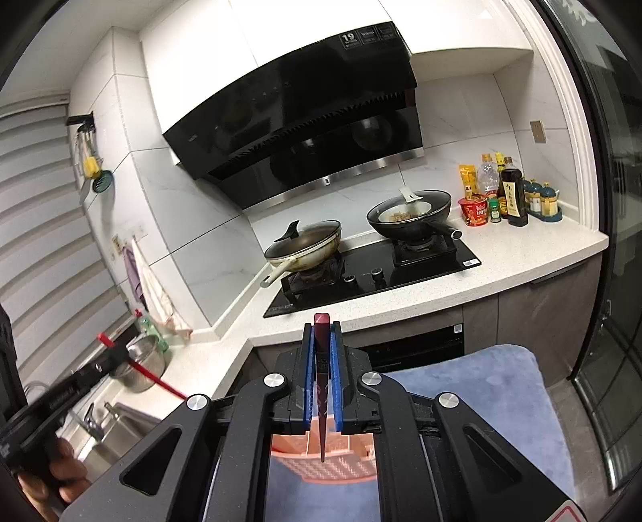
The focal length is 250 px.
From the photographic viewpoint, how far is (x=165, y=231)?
2.359ft

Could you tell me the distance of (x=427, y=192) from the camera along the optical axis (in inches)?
33.73

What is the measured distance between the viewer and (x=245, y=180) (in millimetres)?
1016

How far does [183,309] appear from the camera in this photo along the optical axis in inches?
32.19

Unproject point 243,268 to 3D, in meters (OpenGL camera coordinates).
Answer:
(-0.368, 0.005, -1.122)

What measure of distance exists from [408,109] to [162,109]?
953 mm

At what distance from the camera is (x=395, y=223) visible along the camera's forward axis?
2.512 feet

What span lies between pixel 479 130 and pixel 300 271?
3.490ft

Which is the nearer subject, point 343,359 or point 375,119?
point 343,359

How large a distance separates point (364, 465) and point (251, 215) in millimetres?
1204

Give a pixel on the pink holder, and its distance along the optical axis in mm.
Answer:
[344, 466], 279 mm

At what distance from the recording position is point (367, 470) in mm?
290

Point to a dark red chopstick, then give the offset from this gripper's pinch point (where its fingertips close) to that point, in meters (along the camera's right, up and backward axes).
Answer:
(322, 361), offset (-0.001, -0.007, 0.017)

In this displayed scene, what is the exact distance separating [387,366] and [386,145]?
0.839 metres

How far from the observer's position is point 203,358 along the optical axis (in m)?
0.754

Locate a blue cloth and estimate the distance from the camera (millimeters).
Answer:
[481, 386], 377 millimeters

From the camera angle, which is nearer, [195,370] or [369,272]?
[195,370]

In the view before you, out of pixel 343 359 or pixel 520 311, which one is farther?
pixel 520 311

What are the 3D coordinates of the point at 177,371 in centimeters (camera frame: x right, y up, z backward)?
(-51.3, -36.0, -72.2)

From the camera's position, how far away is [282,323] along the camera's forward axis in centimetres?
79.8
